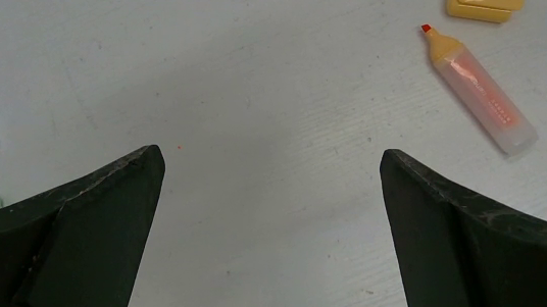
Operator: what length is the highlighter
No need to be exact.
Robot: 10 cm
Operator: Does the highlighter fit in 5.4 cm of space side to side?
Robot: Yes
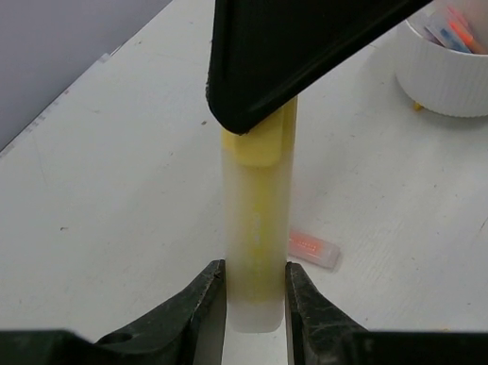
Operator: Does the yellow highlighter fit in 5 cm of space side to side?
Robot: Yes
